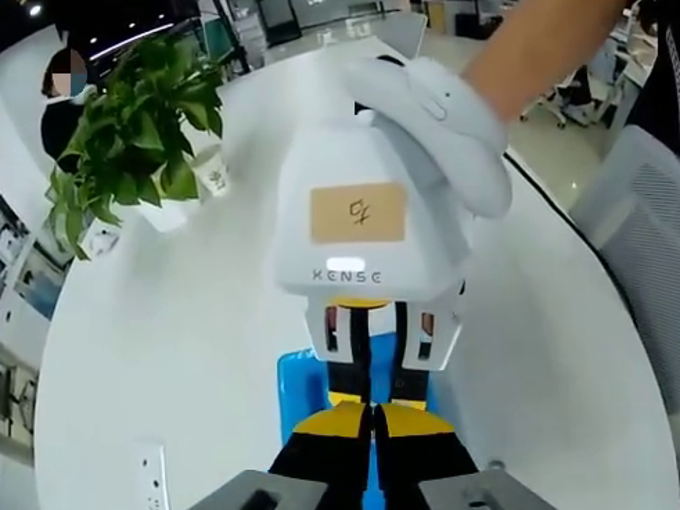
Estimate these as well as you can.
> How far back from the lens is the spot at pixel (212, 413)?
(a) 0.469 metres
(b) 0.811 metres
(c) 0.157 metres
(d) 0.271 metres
d
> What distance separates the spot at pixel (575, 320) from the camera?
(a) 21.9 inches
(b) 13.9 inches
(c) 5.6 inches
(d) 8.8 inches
d
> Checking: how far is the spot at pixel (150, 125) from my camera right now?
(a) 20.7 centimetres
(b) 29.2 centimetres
b
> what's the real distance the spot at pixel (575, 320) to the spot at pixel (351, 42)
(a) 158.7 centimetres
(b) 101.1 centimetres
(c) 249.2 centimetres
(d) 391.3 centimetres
a
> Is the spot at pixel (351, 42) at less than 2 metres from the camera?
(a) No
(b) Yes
b
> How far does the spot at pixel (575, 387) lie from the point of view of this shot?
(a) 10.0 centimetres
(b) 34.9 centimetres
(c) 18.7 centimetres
c
